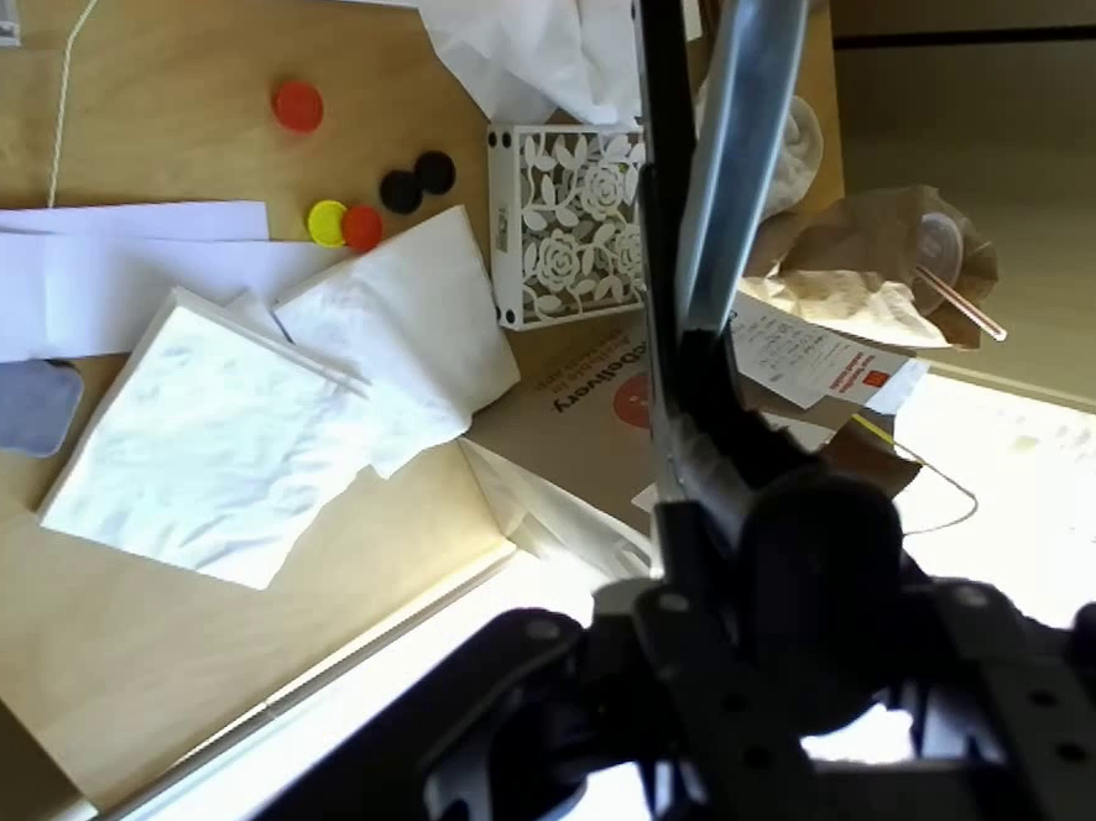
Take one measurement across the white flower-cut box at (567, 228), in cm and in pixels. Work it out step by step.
Actual span ≈ 15.3 cm
Edge pixels: (567, 126), (567, 322)
Apparent span = 322 − 126 = 196 px
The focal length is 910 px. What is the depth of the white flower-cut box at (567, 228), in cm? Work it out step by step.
Distance from the camera = focal length × actual span / apparent span = 910 × 15.3 / 196 = 71.0 cm
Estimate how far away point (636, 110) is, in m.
0.726
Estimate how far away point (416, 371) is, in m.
0.699
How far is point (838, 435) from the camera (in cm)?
68.2
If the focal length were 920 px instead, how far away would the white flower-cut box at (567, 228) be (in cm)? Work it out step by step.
Distance from the camera = focal length × actual span / apparent span = 920 × 15.3 / 196 = 71.8 cm
